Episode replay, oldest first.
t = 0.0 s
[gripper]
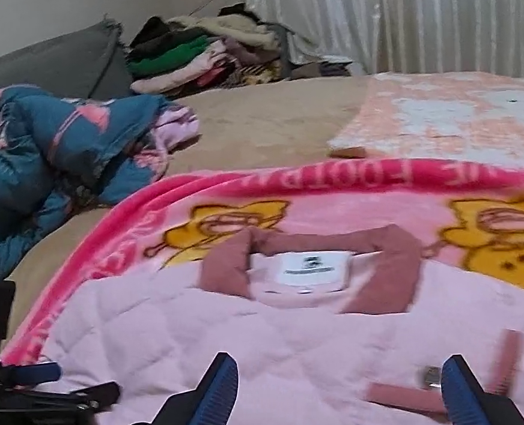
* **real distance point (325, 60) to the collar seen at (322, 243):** 228.3 centimetres
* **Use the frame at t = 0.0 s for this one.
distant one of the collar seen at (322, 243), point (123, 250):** point (123, 250)
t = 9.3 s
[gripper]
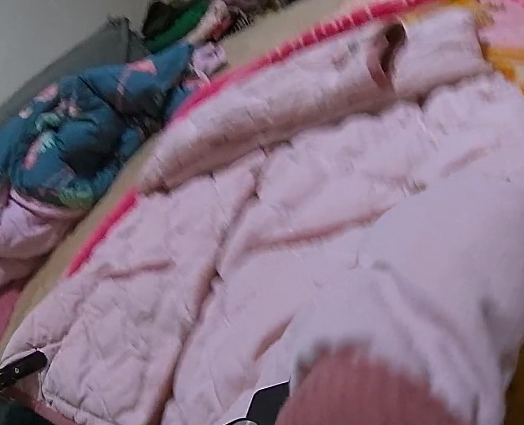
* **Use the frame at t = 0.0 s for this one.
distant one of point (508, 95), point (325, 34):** point (325, 34)
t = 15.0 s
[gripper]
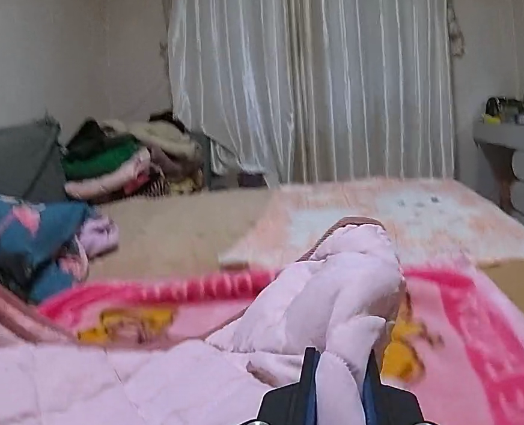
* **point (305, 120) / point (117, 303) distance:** 218.8 centimetres
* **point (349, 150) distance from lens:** 267.1 centimetres
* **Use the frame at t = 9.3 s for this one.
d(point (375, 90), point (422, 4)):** 46.9 centimetres
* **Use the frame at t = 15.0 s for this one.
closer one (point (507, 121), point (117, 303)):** point (117, 303)
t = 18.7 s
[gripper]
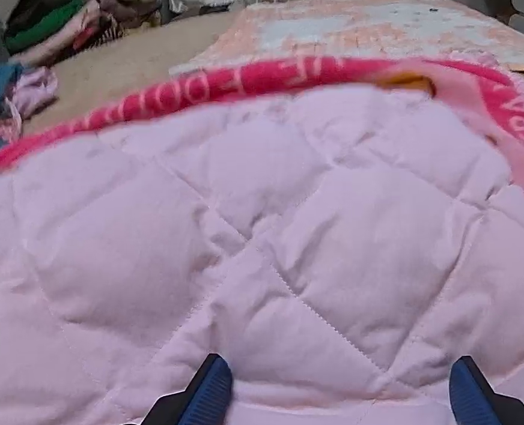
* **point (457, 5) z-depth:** 104.5 centimetres
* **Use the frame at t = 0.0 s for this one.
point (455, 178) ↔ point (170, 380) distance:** 45.4 centimetres
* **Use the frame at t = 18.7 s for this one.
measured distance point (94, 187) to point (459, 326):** 15.9 centimetres
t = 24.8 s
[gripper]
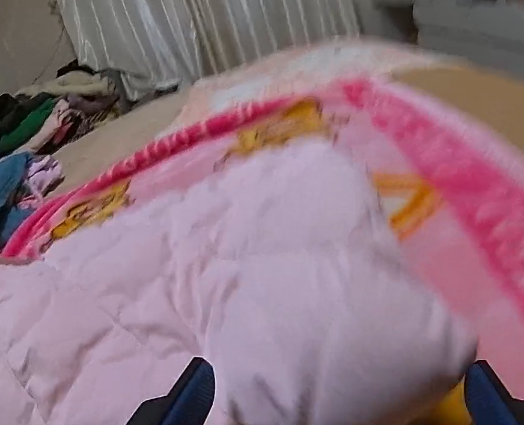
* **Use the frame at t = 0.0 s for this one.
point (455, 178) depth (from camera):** 47.9 centimetres
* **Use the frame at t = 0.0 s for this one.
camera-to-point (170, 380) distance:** 24.0 centimetres
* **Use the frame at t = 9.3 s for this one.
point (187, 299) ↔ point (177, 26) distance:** 231.6 centimetres
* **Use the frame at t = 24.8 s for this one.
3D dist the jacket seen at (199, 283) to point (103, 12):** 296.1 centimetres
